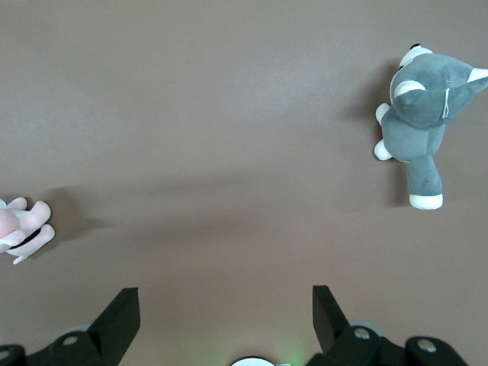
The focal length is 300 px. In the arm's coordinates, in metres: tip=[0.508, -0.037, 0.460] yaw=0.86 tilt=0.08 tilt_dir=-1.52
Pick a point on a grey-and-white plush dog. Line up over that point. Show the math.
Grey-and-white plush dog: pixel (432, 85)
Going straight down, the gripper lands at: (251, 174)
Error right in the image: about 0.274 m
Error up in the image: about 0.153 m
Image right, in the arm's axes = (cos(yaw), sin(yaw)) = (cos(0.86), sin(0.86)) = (0.652, 0.758)
Image up, in the arm's axes = (-sin(yaw), cos(yaw)) = (-0.758, 0.652)
Move = error right * image right + error up * image up = 0.274 * (0.652, 0.758) + 0.153 * (-0.758, 0.652) = (0.063, 0.307) m
New position = tip + move = (0.508, -0.037) + (0.063, 0.307) = (0.571, 0.270) m
Distance to move = sqrt(0.063^2 + 0.307^2) = 0.313 m
Lined up already (within 0.02 m)? 0.313 >= 0.02, so no
